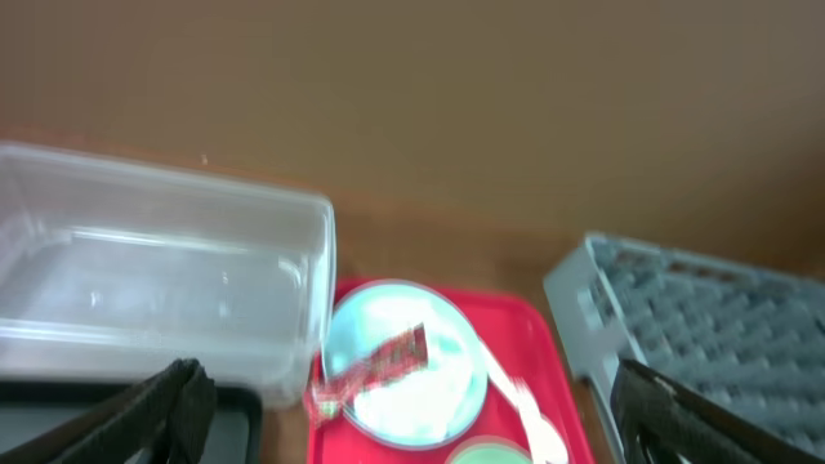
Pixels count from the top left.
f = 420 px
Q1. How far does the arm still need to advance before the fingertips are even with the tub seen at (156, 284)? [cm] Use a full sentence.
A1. For the fingertips to be even with the tub seen at (156, 284), the arm must advance 29.8 cm.

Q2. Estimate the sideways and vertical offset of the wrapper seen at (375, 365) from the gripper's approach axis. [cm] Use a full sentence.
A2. In the tool frame, pointing the fingers straight at the wrapper seen at (375, 365) calls for a shift of 3.6 cm left and 21.9 cm down.

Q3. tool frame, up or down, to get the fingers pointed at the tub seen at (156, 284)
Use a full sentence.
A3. In the gripper's frame, the vertical direction toward the tub seen at (156, 284) is down.

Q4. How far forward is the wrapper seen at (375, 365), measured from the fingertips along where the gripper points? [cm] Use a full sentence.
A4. Only counting the approach direction, the wrapper seen at (375, 365) is forward of the fingertip plane by 23.5 cm.

